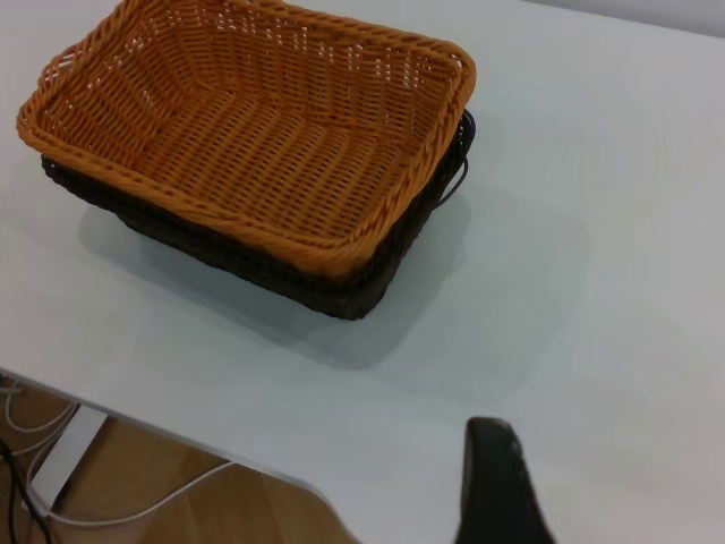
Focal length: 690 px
Relative to the camera, the brown basket at (x=250, y=125) sits at a depth of 24 inches.
Relative to the camera, the surface at (x=96, y=489) sits at a depth of 48 inches.
Relative to the camera, the black basket at (x=283, y=273) sits at a depth of 18 inches.
Relative to the camera, the surface at (x=245, y=389) sits at a depth of 20 inches.
Relative to the camera, the surface at (x=526, y=128) sits at a depth of 25 inches.
Relative to the camera, the surface at (x=657, y=351) sits at a depth of 20 inches.
